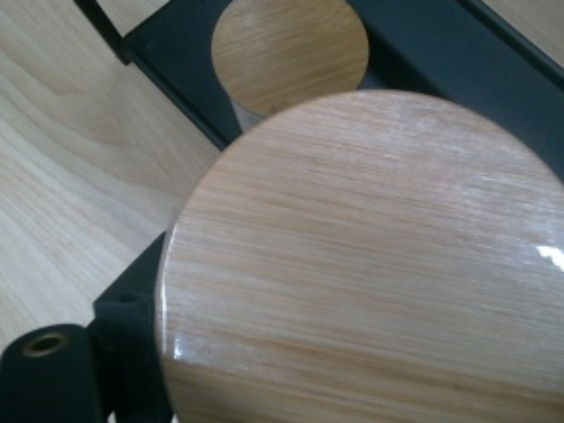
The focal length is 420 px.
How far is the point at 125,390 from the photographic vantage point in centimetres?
8.0

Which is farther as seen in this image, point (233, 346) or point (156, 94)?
point (156, 94)

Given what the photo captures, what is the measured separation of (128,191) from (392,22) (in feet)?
0.84

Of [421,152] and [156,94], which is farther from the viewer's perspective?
[156,94]

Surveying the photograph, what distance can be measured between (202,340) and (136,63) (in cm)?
32.3

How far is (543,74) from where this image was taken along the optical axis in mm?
330

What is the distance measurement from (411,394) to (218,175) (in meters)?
0.06

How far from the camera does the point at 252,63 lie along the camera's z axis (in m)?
0.16

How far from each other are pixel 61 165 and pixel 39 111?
0.06 m

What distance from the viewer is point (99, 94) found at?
37.5 centimetres

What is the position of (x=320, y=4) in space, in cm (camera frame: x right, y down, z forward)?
(1.6, -8.2, 16.7)

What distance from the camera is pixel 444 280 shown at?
0.08 m

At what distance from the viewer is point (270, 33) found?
0.546 feet

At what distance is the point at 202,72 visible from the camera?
0.35 metres

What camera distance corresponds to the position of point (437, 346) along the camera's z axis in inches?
2.93

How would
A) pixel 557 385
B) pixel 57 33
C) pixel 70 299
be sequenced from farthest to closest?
1. pixel 57 33
2. pixel 70 299
3. pixel 557 385

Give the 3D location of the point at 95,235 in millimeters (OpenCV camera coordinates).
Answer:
(-143, 19, 342)

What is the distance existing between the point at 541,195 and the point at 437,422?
0.05 meters

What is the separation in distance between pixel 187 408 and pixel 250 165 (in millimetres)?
46

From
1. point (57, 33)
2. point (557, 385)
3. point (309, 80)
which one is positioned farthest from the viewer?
point (57, 33)

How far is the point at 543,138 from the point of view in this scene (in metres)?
0.31

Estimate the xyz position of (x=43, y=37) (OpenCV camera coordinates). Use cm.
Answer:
(-20.9, -15.3, 39.2)
